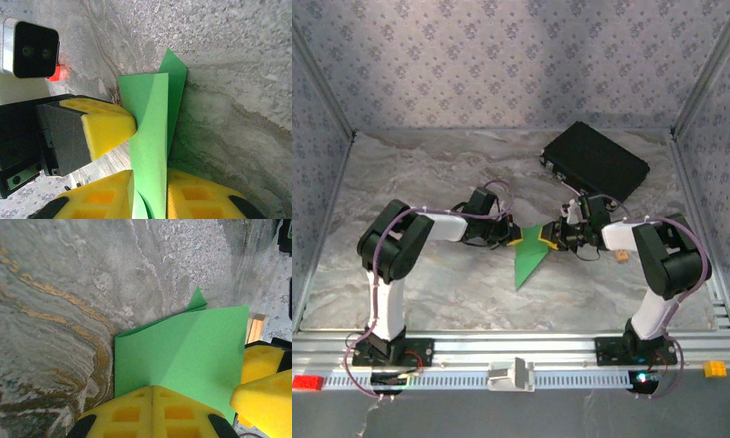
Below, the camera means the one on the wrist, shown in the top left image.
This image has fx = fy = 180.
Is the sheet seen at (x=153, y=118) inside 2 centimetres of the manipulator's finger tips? No.
